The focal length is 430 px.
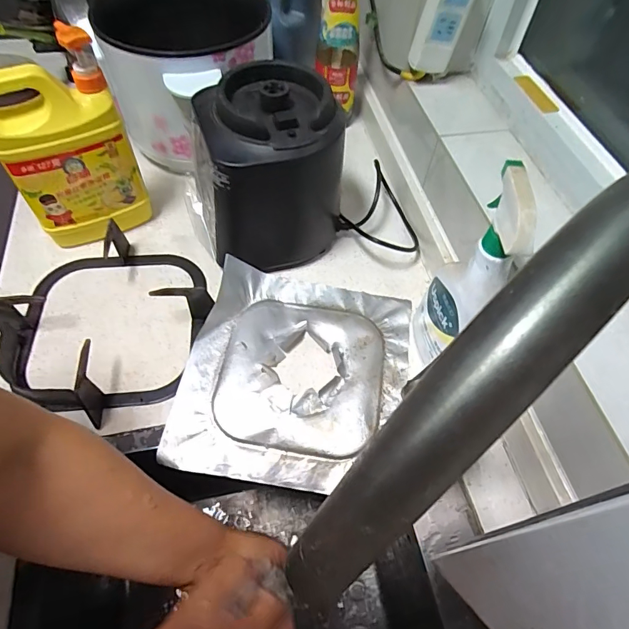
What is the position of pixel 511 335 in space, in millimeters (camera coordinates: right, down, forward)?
(43, 5, 96)

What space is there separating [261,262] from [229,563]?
35.0 cm

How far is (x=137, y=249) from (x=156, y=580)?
1.390 ft

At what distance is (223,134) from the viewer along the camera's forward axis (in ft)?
1.56

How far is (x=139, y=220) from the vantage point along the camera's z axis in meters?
0.64

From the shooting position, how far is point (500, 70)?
61.6 centimetres

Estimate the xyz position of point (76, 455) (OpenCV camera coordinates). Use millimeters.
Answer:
(-177, 105, 322)

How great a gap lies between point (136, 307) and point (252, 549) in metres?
0.33

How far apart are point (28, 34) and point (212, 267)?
677 millimetres

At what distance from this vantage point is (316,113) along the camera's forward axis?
467mm

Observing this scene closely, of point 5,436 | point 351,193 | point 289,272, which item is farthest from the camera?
point 351,193

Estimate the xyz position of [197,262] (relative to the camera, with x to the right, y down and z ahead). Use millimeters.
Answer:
(-163, -72, 602)

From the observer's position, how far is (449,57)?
615 millimetres

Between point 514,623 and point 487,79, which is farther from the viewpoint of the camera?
point 487,79

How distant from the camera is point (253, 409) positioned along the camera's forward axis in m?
0.49

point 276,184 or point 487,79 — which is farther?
point 487,79

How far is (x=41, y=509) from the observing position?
301 millimetres

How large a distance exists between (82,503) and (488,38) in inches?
29.04

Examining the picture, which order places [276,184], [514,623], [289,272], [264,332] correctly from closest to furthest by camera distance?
[514,623] → [276,184] → [264,332] → [289,272]

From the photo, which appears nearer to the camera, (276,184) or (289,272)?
(276,184)

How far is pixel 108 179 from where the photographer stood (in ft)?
1.85

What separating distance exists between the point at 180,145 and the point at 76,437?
1.570 ft

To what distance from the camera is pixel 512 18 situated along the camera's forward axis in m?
0.58
